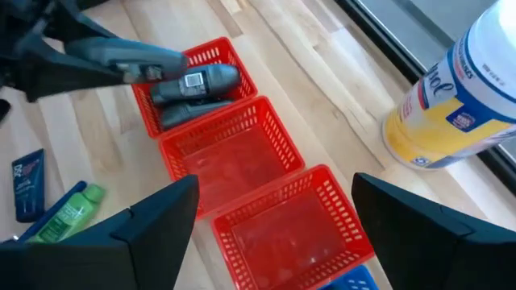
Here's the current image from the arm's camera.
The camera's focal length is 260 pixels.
> The blue tube at (79, 188): lateral and vertical shift needed to align the TCP, in cm?
Left: 25.4 cm, down: 12.7 cm.
> What do the fingertips have to move, sideways, up/down and forward/back, to reach the blue basket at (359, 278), in cm?
Right: 10.2 cm, down: 18.2 cm, forward: 12.0 cm.
> How far must the jaws travel forward to reach the level of the blue tube at (79, 188), in cm?
21.7 cm.
> How far are you from the dark blue packet at (29, 165)? Measure from the fingertips. I need it in cm.
42.3 cm.
